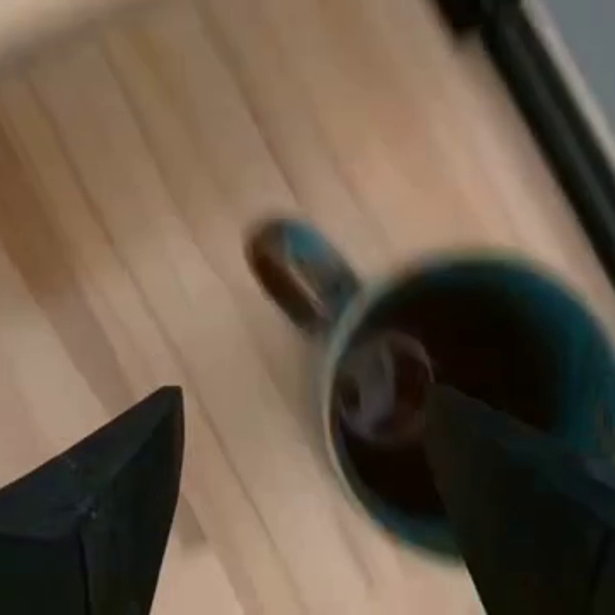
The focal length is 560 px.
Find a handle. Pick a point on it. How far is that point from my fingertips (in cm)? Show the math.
Where the fingertips would meet: at (312, 404), depth: about 10.9 cm
Handle: at (301, 270), depth: about 28.3 cm
Ahead = object depth - fingertip depth = 28.3 - 10.9 = 17.4 cm
Right of the fingertips: about 1.1 cm
Down from the fingertips: about -3.8 cm
Total distance = sqrt(ahead^2 + right^2 + down^2) = sqrt(17.4^2 + 1.1^2 + (-3.8)^2) = 17.8 cm
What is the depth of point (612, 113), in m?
0.295
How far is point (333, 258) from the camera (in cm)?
28.5
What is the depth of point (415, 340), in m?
0.269
